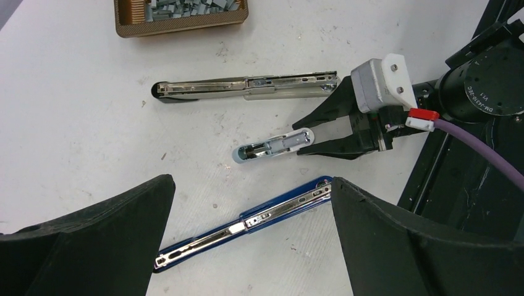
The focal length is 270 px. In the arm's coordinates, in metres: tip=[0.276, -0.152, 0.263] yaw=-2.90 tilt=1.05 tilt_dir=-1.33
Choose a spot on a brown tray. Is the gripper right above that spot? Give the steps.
Brown tray: pixel (133, 27)
Going straight down, the gripper lands at: (257, 190)
Error right in the image ≈ -0.184 m
Error up in the image ≈ 0.234 m
Image right, in the arm's axes = (cos(yaw), sin(yaw)) = (cos(-2.90), sin(-2.90)) = (-0.971, -0.239)
Image up, in the arm's axes = (-sin(yaw), cos(yaw)) = (0.239, -0.971)
Move = error right × image right + error up × image up = -0.184 × (-0.971, -0.239) + 0.234 × (0.239, -0.971) = (0.235, -0.183) m
Target = tip + move = (0.276, -0.152) + (0.235, -0.183) = (0.511, -0.335) m
Length of the move = √(0.235² + (-0.183)²) = 0.298 m
Lined up (within 0.02 m)? 0.298 ≥ 0.02, so no
